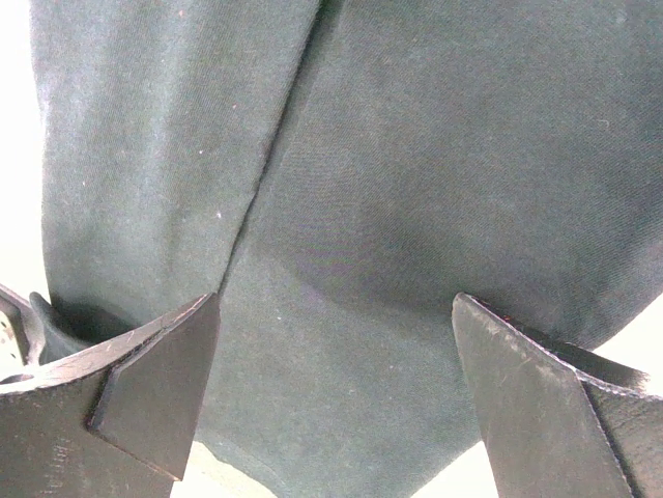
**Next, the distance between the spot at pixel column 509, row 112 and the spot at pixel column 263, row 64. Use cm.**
7.6 centimetres

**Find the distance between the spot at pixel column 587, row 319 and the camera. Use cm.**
12.9 centimetres

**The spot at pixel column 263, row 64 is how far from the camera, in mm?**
128 millimetres

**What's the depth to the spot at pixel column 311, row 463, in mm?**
233 millimetres

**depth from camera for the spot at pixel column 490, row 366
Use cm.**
11.5 centimetres

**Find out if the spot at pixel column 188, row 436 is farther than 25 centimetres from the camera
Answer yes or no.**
no

